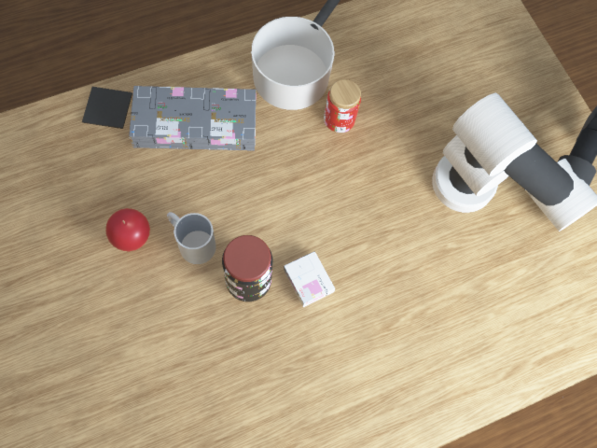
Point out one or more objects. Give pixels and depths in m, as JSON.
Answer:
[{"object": "jar", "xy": [342, 105], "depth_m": 1.321}]

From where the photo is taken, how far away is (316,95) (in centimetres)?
141.9

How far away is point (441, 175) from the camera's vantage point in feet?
4.48

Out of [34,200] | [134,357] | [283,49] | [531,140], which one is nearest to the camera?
[531,140]

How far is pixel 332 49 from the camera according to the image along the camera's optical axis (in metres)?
1.39

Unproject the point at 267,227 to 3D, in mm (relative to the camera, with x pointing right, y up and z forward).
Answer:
(-62, -7, 1343)

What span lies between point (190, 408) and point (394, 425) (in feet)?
1.22

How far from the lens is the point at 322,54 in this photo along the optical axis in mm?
1463

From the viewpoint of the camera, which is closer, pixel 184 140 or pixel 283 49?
pixel 184 140

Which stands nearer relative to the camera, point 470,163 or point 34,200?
point 470,163

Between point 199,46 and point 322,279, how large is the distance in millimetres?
1505

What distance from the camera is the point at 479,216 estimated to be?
1377mm

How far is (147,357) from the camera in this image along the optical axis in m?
1.24

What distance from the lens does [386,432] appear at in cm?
121.9

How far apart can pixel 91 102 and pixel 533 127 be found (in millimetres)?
944

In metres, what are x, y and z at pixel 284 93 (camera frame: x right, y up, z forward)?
(-0.028, 0.266, 1.376)

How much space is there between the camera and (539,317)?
131.0 centimetres

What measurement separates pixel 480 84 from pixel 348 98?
35.0cm
